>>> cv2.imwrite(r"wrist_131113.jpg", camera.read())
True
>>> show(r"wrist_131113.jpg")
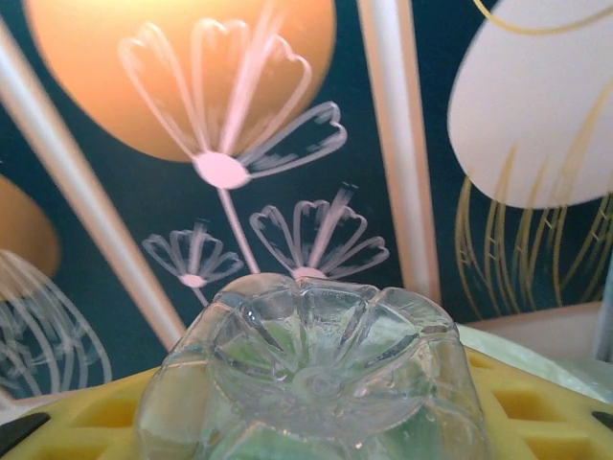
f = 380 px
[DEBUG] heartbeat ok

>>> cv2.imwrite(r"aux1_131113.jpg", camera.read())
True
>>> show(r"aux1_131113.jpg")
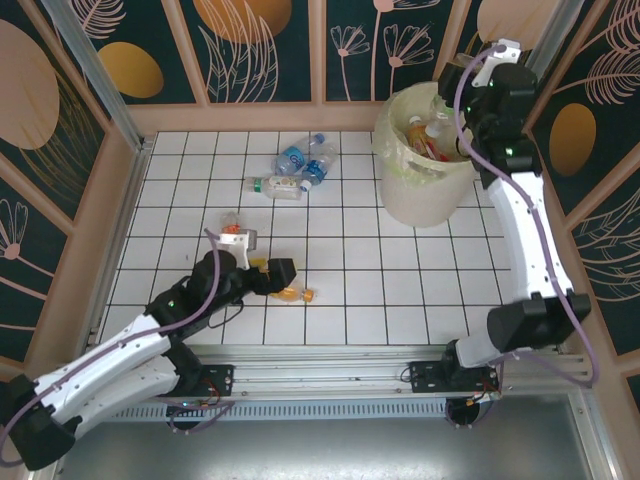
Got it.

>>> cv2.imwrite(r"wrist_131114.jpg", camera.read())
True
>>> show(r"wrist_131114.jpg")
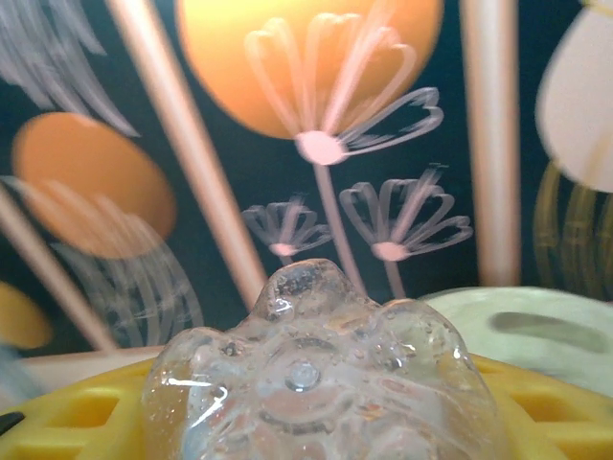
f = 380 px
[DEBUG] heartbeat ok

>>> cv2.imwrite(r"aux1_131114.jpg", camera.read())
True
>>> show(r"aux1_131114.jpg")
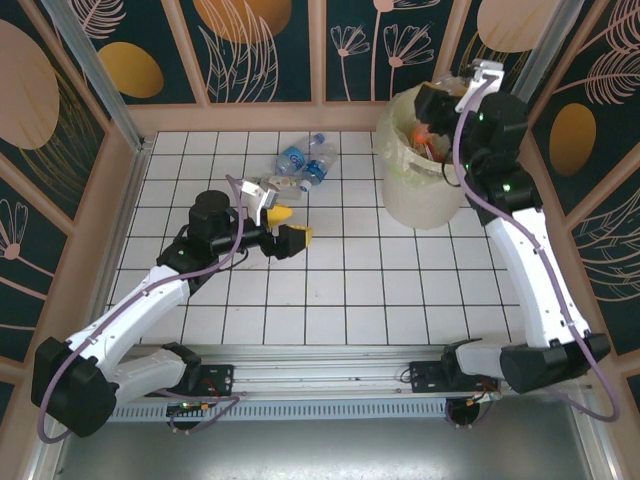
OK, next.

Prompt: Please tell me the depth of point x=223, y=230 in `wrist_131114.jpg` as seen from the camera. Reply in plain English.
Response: Along the camera's viewing axis, point x=223, y=230 in `wrist_131114.jpg` is 21.2 inches out.

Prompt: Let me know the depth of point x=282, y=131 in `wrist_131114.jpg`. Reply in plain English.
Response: Relative to the camera, point x=282, y=131 in `wrist_131114.jpg` sits at a depth of 17.8 inches.

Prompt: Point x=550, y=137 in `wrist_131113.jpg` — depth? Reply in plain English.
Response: The range from the camera to point x=550, y=137 in `wrist_131113.jpg` is 15.0 inches.

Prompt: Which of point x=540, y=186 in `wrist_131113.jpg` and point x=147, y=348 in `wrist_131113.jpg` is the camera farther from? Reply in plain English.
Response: Comparing point x=540, y=186 in `wrist_131113.jpg` with point x=147, y=348 in `wrist_131113.jpg`, the object at greater depth is point x=147, y=348 in `wrist_131113.jpg`.

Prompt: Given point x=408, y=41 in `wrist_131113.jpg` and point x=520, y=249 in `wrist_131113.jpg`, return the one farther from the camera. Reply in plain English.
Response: As for point x=408, y=41 in `wrist_131113.jpg` and point x=520, y=249 in `wrist_131113.jpg`, the farther away is point x=520, y=249 in `wrist_131113.jpg`.

